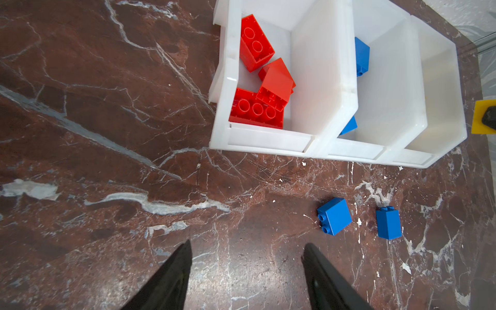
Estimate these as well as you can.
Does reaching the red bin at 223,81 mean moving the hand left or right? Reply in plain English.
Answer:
The red bin at 223,81 is positioned to the gripper's left.
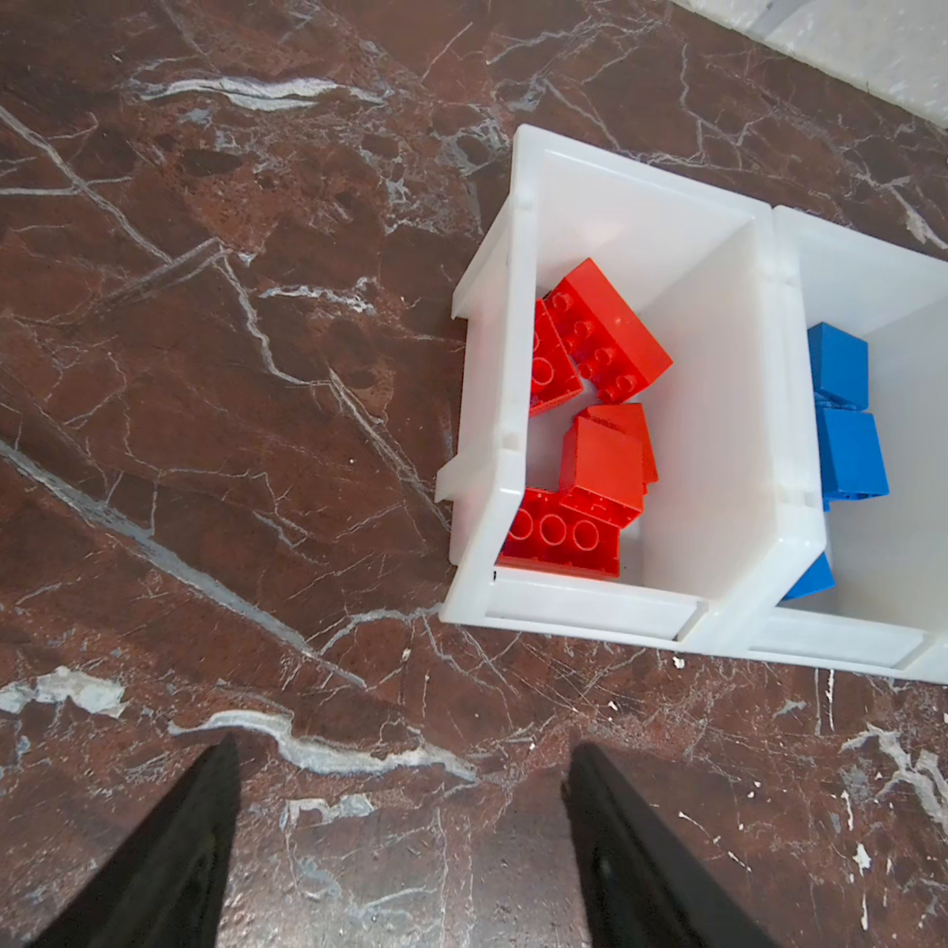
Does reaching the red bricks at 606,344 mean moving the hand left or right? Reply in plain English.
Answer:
The red bricks at 606,344 is positioned to the gripper's right.
